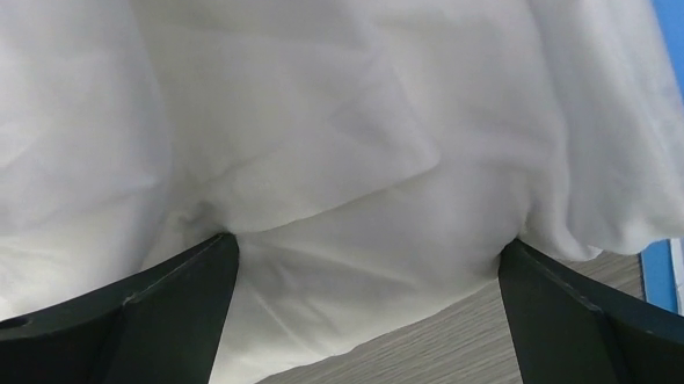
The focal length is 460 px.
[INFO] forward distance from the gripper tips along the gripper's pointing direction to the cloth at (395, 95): 0.021 m
